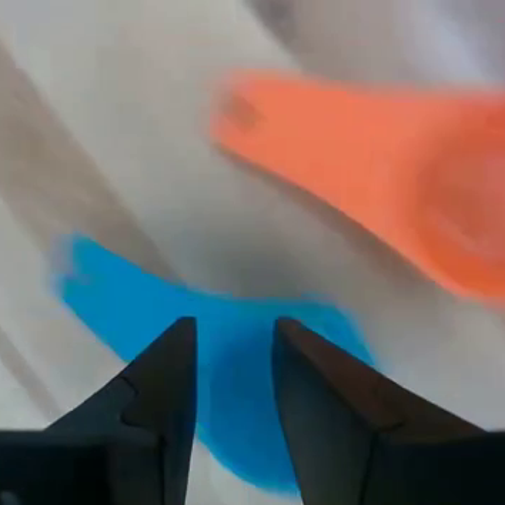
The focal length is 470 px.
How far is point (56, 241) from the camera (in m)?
0.21
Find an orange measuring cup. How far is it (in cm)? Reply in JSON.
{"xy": [502, 193], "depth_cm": 15.2}
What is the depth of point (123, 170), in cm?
19.2
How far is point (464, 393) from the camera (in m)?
0.17
